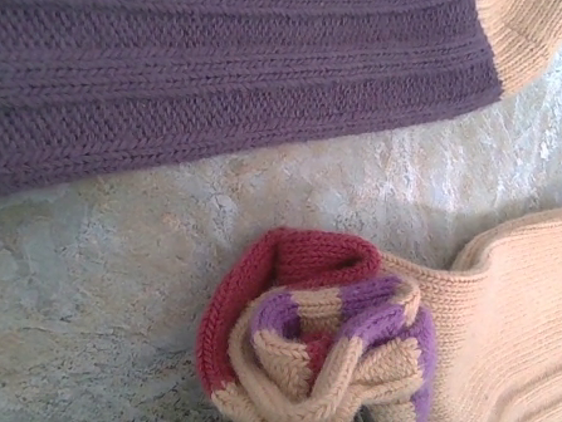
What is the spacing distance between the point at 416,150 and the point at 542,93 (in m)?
0.058

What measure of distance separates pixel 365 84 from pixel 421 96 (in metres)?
0.014

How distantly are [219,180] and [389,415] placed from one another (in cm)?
5.4

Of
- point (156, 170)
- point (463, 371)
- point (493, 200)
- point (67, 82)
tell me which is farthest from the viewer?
point (493, 200)

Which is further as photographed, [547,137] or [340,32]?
[547,137]

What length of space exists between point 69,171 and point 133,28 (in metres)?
0.023

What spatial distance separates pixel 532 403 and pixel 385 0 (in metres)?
0.126

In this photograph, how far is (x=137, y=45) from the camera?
0.247ft

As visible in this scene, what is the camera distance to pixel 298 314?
0.084 meters

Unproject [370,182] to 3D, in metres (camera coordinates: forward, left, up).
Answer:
(0.117, -0.021, 0.007)

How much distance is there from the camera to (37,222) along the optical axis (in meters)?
0.080

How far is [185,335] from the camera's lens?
95 mm

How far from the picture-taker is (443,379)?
0.115 meters

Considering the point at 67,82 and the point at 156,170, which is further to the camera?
the point at 156,170

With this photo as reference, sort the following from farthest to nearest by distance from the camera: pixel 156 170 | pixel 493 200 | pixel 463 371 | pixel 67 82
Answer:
pixel 493 200
pixel 463 371
pixel 156 170
pixel 67 82

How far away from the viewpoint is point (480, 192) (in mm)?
140

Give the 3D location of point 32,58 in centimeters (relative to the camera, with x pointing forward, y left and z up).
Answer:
(6.7, 3.3, 2.0)

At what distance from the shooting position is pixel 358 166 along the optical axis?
11.5 centimetres

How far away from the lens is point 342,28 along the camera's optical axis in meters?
0.095

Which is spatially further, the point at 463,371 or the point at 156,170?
the point at 463,371

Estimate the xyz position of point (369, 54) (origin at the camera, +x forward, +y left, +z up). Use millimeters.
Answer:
(97, -17, 30)

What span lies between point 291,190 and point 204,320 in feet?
0.113

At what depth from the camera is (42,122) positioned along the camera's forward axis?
69mm
